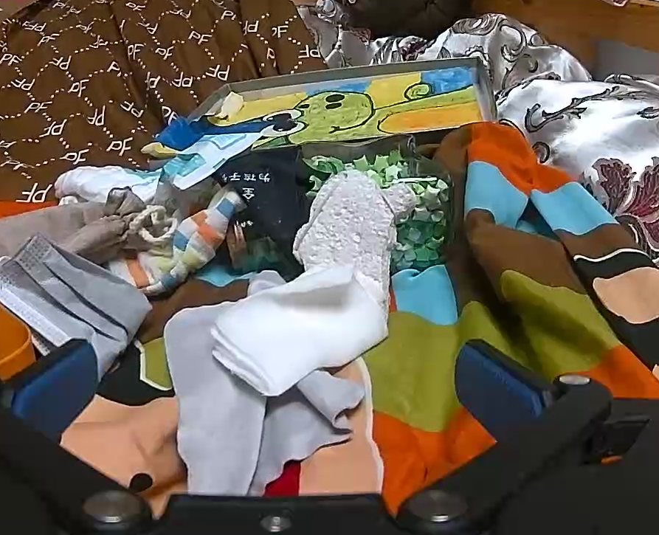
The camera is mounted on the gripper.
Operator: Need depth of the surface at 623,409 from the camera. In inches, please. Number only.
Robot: 3.6
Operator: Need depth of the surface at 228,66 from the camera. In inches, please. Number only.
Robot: 32.5
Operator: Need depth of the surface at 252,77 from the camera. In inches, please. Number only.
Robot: 32.2
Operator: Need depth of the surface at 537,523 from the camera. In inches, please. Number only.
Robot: 2.1
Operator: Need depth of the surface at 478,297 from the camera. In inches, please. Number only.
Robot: 12.6
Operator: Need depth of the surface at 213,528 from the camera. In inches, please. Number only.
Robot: 2.2
